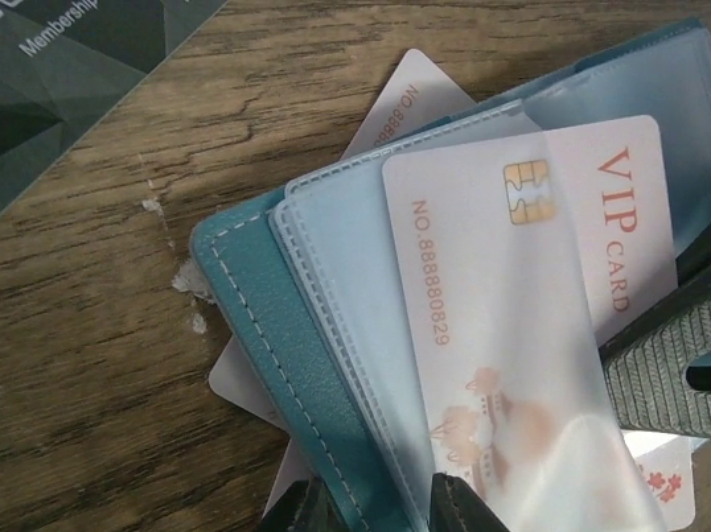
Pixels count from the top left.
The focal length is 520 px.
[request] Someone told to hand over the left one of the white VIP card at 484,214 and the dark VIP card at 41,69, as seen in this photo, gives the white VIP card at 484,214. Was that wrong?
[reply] Yes
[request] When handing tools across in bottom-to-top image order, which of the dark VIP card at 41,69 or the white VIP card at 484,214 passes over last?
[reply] The dark VIP card
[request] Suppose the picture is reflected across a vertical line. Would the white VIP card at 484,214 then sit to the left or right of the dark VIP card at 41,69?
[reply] Left
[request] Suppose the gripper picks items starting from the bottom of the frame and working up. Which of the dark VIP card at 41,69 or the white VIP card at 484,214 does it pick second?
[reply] The dark VIP card
